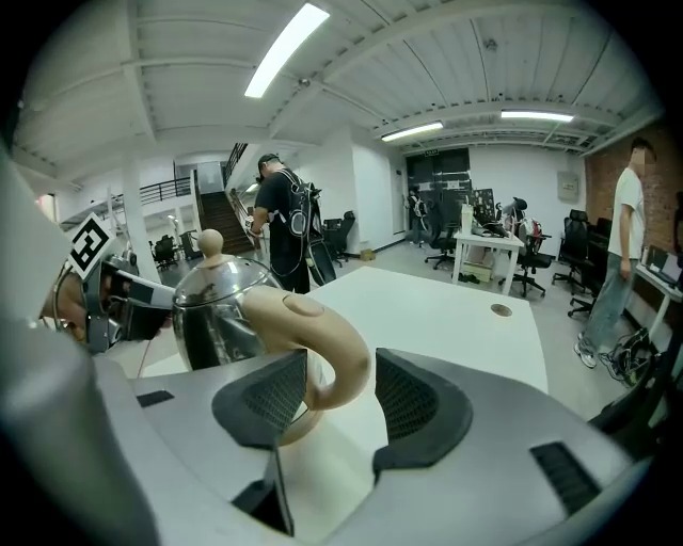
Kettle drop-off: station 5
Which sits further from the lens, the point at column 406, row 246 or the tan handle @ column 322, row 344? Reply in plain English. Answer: Between the tan handle @ column 322, row 344 and the point at column 406, row 246, the more distant from the lens is the point at column 406, row 246.
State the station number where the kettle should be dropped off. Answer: station 5
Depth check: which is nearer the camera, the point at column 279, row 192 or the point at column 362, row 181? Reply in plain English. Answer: Between the point at column 279, row 192 and the point at column 362, row 181, the one more in the foreground is the point at column 279, row 192.
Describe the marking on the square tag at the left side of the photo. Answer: black and white fiducial pattern
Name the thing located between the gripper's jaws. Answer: the kettle's tan handle
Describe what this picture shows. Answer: A gripper reaches toward a shiny metal kettle with a tan handle on a white table, in an office with desks, chairs and people standing in the background.
